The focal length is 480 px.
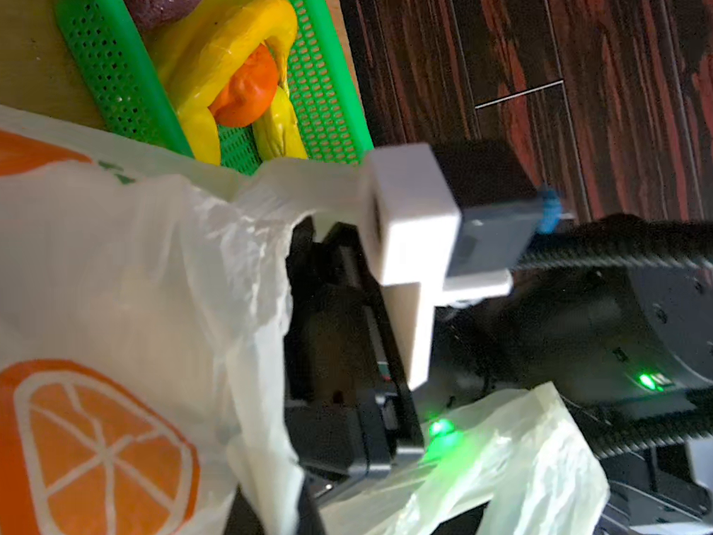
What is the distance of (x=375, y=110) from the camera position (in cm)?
76.8

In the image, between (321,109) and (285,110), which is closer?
(285,110)

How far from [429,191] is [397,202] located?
0.01m

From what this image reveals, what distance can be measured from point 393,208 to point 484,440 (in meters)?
0.11

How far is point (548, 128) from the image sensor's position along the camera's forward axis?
2.228ft

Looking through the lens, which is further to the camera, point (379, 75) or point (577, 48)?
point (379, 75)

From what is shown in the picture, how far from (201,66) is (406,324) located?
22.4 centimetres

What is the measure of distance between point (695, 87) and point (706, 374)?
53.8 centimetres

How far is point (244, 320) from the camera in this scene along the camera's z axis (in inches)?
3.13

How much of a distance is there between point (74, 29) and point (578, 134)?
1.991ft

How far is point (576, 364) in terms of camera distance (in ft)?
0.70

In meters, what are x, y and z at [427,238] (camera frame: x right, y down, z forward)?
(0.018, -0.008, 0.138)

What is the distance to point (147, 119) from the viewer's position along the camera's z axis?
0.28m

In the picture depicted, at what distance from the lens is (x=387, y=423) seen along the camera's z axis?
0.18 metres

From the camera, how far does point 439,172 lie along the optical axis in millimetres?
141

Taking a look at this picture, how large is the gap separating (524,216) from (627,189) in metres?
0.60

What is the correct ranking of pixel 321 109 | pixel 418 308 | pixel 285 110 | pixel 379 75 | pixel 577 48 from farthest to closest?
pixel 379 75, pixel 577 48, pixel 321 109, pixel 285 110, pixel 418 308

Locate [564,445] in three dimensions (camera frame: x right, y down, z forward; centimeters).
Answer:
(7.6, 6.2, 20.5)

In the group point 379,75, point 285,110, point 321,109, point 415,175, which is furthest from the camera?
point 379,75

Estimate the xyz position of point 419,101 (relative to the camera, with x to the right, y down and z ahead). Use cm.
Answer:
(9.1, -23.7, 73.5)

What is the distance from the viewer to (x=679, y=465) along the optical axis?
0.27 m

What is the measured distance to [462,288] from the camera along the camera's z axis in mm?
158
